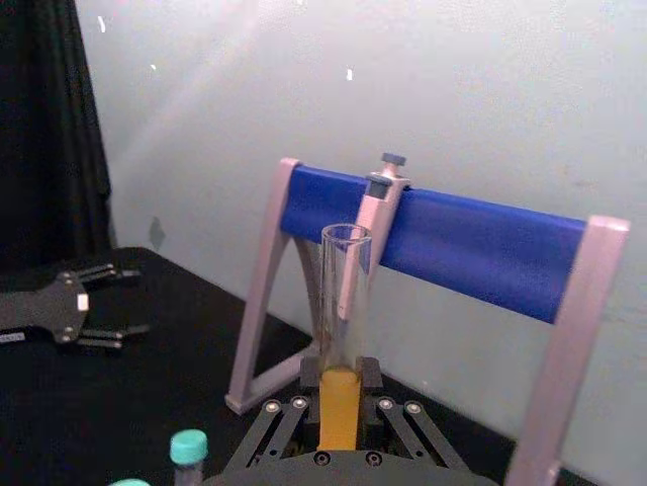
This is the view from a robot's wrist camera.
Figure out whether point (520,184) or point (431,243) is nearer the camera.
point (431,243)
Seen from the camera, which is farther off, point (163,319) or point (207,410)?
point (163,319)
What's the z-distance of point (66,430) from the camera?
15.7 inches
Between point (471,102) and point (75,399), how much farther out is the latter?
2.4 inches
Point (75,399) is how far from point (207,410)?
5.9 inches
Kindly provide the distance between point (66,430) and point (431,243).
15.9 inches
